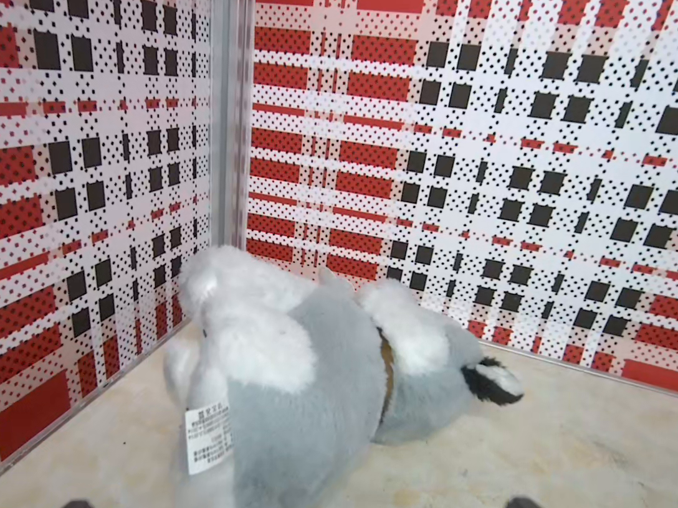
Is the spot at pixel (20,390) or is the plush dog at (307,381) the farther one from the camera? spot at pixel (20,390)
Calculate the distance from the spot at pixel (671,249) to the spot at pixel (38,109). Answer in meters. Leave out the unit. 0.586
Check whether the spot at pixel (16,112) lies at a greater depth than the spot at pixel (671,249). no
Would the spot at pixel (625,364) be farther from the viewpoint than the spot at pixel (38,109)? yes
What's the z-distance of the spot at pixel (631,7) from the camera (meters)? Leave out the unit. 0.411
